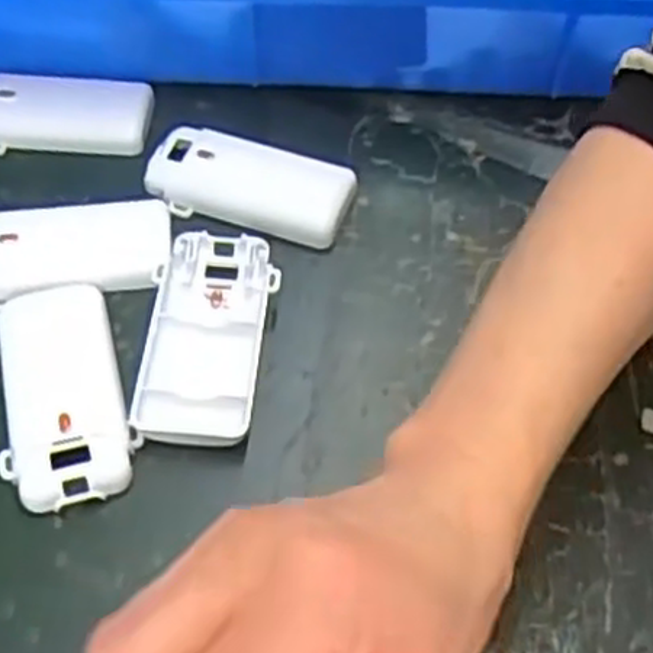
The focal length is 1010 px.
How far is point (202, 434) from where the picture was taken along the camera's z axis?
1.263ft

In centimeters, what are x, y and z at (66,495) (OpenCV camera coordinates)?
(-9.3, 6.0, 37.1)

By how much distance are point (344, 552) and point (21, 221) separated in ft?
0.840

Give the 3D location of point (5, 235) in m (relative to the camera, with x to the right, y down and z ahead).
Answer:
(-0.138, -0.039, 0.431)

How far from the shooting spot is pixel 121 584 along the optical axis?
1.190ft

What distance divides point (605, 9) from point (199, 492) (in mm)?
271

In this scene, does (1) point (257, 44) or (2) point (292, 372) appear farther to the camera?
(1) point (257, 44)

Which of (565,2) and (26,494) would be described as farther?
(565,2)

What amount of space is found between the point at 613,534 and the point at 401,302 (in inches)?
4.91

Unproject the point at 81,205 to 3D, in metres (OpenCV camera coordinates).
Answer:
(-0.108, -0.054, 0.445)

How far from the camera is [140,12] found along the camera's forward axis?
1.481 feet

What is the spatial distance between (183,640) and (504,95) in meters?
0.344

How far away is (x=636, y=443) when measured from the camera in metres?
0.400

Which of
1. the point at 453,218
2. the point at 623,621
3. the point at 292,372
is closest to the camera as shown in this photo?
the point at 623,621

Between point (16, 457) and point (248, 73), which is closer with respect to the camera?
point (16, 457)

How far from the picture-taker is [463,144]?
488mm

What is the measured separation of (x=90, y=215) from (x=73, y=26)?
9.5 centimetres

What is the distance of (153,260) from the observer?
43.2cm

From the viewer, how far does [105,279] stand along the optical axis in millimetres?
431

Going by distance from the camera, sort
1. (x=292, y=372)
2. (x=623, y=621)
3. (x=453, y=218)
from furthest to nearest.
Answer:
(x=453, y=218) > (x=292, y=372) > (x=623, y=621)

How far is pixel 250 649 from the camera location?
24.1 centimetres

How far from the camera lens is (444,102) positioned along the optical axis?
0.503 metres

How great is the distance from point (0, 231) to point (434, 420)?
222 mm
